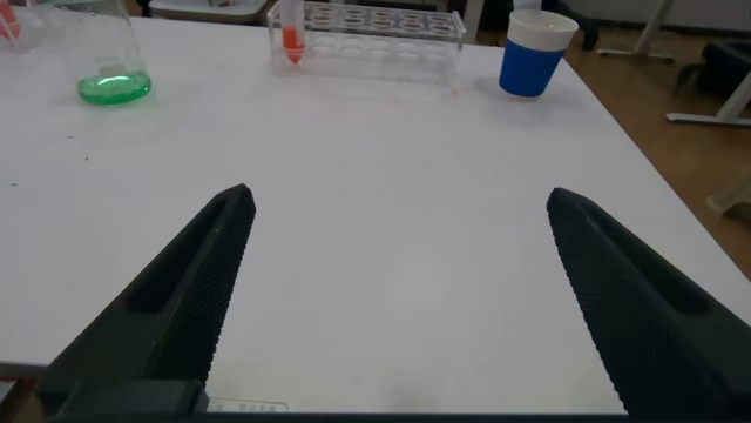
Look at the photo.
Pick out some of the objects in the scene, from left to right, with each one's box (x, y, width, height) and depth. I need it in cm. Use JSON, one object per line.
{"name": "glass beaker", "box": [38, 0, 113, 105], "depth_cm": 37.1}
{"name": "clear plastic tube rack", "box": [268, 2, 198, 85], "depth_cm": 51.5}
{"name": "plastic centrifuge tube", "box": [279, 0, 26, 65], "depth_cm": 45.6}
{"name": "blue and white paper cup", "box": [499, 9, 80, 89], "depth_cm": 42.7}
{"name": "white chair", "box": [706, 164, 45, 50], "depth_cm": 141.5}

